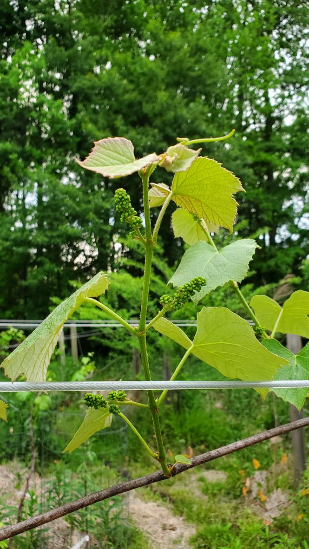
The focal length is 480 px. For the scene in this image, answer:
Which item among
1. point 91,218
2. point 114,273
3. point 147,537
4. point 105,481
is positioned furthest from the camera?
point 91,218

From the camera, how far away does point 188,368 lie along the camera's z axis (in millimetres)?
3191

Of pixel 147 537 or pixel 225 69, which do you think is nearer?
pixel 147 537

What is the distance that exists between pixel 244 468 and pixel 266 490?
0.18 m

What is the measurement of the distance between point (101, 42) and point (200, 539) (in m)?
6.78

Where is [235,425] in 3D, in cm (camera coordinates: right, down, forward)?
(44, 82, 262)

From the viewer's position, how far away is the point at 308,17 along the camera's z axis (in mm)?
7077

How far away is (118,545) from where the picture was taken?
1.42 m

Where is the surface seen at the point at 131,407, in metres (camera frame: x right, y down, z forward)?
(-0.13, 0.75, 2.71)

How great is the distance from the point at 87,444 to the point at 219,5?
7392 millimetres

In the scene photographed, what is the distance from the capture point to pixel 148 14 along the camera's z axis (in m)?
7.15

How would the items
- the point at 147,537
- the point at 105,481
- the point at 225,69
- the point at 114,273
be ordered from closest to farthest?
the point at 147,537 → the point at 105,481 → the point at 114,273 → the point at 225,69

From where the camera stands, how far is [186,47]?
650cm

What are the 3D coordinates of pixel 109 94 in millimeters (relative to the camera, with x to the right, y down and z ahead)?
(-572, -2287, 6111)

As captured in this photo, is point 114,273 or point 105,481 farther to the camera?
point 114,273

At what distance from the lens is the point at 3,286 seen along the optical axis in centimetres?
644

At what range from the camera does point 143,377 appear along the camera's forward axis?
3070 mm

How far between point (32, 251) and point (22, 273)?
404 mm

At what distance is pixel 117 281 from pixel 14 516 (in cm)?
232

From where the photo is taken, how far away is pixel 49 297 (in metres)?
6.07

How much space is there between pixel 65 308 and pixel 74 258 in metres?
5.85

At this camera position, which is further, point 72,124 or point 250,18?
point 250,18

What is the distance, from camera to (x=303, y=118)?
258 inches
